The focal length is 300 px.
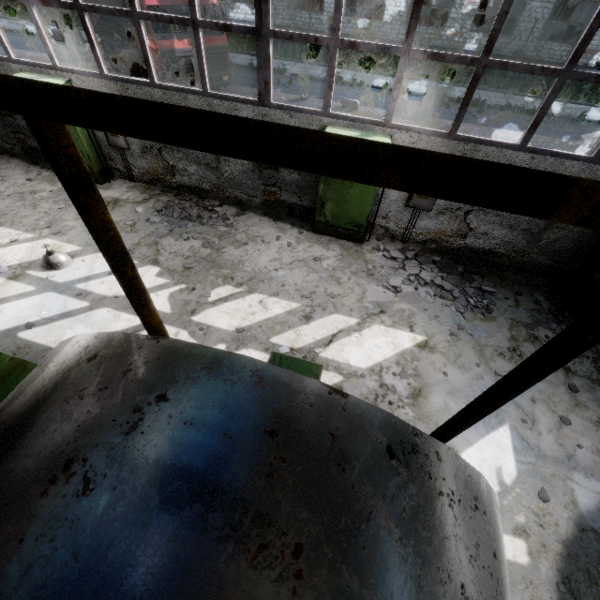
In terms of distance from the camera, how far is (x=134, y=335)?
4.87 ft

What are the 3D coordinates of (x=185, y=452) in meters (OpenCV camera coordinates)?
(-0.41, 0.55, 1.07)

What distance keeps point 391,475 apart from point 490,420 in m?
4.94

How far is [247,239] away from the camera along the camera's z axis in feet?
25.2

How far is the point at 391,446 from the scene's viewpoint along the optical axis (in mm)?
1266

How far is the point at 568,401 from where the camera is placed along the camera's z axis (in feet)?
17.5

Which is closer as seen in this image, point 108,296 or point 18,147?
point 108,296

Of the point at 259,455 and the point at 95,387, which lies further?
the point at 95,387

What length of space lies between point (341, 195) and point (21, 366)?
6.38 metres

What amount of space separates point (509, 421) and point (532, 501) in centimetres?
113

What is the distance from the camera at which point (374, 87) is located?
56.5 feet

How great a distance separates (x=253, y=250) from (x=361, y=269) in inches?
105

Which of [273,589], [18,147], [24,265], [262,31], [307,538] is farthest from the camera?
[18,147]

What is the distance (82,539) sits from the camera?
0.92 m

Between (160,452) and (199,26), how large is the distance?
7724mm

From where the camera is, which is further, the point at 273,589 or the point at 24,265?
the point at 24,265

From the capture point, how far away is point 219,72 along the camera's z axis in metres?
12.6

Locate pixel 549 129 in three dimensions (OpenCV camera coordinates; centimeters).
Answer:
(1215, -828, 1459)

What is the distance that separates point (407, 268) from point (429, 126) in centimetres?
1046

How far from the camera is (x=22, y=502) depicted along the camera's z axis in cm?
101

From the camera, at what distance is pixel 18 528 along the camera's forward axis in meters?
0.96

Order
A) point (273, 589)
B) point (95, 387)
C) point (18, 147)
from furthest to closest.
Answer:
point (18, 147) > point (95, 387) > point (273, 589)

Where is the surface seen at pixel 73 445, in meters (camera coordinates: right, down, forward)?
(-0.85, 0.55, 1.12)
